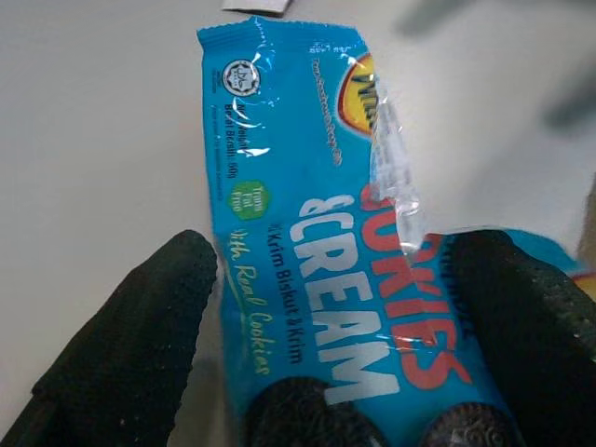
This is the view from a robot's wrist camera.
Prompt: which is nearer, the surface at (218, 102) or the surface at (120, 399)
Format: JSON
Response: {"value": "surface at (120, 399)"}

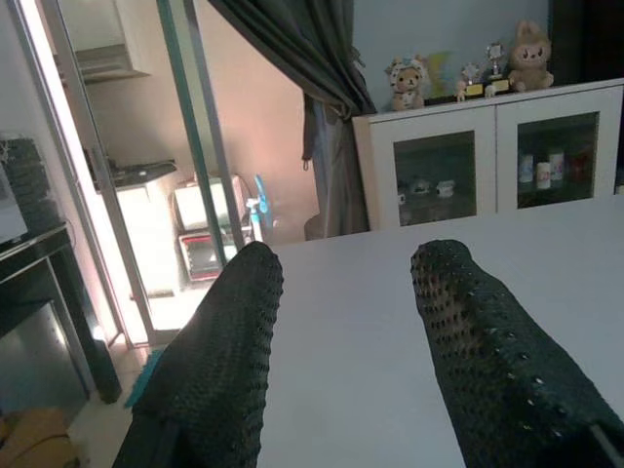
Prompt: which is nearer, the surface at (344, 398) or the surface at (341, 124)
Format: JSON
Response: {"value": "surface at (344, 398)"}

